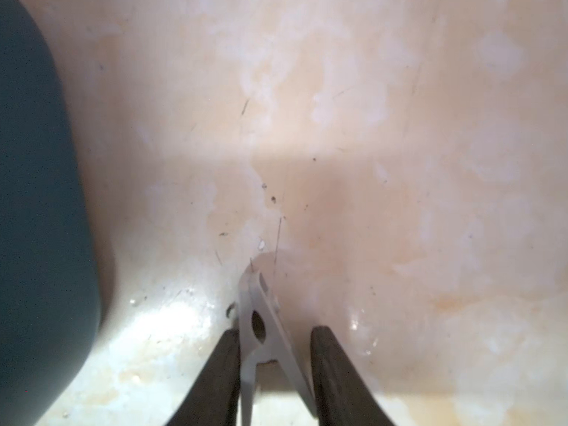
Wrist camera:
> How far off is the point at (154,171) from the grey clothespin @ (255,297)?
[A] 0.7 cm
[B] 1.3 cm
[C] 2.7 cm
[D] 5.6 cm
D
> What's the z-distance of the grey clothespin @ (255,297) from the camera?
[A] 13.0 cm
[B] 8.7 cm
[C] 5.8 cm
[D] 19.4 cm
B
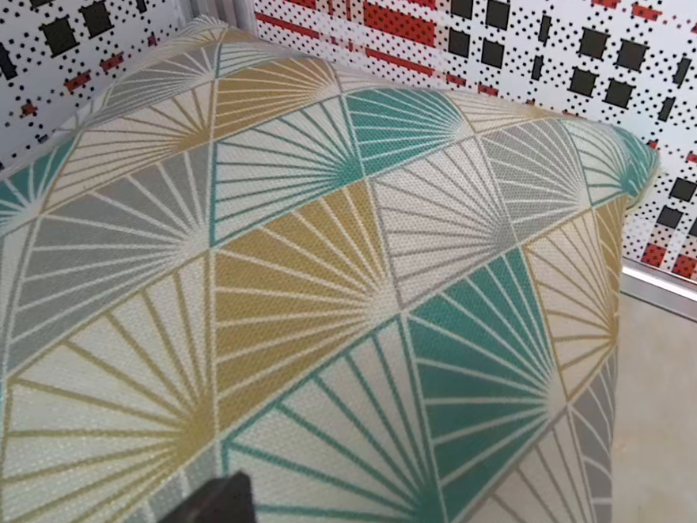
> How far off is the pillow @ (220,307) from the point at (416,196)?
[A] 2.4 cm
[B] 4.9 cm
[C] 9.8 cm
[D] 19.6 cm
C
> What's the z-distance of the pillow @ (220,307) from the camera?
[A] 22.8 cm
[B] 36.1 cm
A
